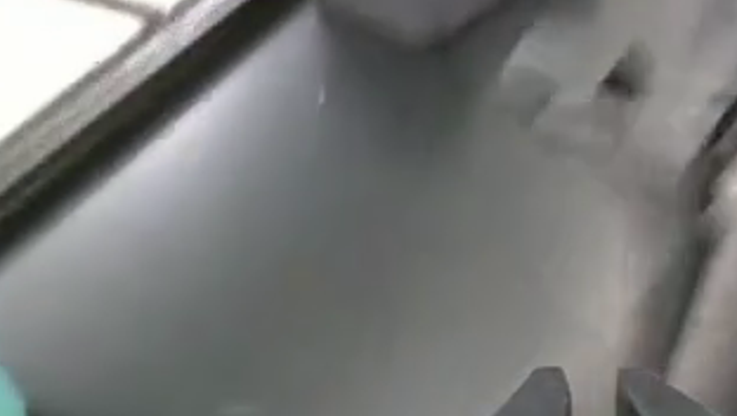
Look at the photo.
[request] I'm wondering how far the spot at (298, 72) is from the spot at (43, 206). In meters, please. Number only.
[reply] 0.158
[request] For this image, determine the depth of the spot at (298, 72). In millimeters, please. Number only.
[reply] 486
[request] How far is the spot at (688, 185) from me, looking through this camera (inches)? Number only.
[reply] 7.7
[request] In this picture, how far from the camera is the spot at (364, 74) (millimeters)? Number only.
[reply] 472
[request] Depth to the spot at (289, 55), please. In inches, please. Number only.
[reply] 19.7
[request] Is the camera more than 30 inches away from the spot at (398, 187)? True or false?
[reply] False
